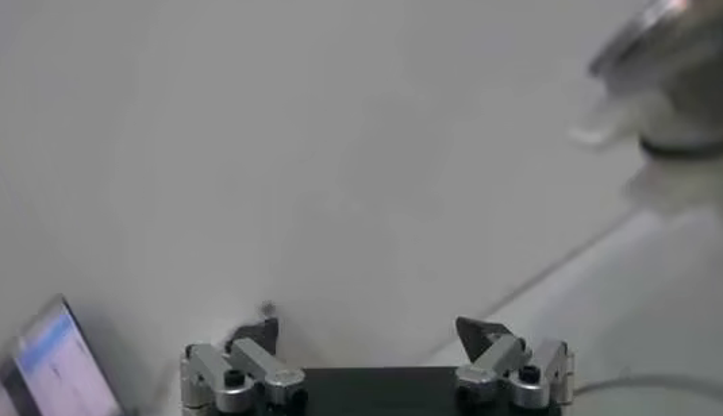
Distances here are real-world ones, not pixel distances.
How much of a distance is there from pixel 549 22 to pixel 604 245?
29.6cm

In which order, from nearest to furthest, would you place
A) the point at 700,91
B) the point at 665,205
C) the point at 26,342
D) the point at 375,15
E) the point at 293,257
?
the point at 700,91
the point at 665,205
the point at 375,15
the point at 293,257
the point at 26,342

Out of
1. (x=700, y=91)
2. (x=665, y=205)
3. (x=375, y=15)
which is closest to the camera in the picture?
(x=700, y=91)

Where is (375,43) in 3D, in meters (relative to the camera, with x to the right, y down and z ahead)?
(0.018, -0.226, 0.621)

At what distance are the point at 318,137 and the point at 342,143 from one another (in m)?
0.038

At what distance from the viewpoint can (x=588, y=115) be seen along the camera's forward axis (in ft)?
1.038

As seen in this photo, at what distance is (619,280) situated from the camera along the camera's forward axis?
1.638 ft

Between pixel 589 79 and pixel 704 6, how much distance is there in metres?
0.212

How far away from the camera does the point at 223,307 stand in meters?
0.728

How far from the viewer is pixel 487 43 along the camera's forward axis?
23.53 inches

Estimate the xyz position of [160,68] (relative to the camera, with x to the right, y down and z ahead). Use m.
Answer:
(-0.313, -0.216, 0.680)

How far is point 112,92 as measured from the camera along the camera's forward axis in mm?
700

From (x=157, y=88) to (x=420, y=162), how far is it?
42.5 centimetres

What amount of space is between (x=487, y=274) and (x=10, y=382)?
0.839 metres

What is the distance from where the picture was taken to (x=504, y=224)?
0.634 m

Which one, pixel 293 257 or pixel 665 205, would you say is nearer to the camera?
pixel 665 205

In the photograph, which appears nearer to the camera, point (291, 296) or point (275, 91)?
point (275, 91)

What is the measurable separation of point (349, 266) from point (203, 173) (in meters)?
0.274

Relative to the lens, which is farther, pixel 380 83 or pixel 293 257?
pixel 293 257

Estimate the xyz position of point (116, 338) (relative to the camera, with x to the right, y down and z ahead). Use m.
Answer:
(-0.443, 0.236, 0.775)

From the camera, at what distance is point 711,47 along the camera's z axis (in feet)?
0.726

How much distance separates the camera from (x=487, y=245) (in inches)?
25.29

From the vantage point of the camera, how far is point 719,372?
0.320 m
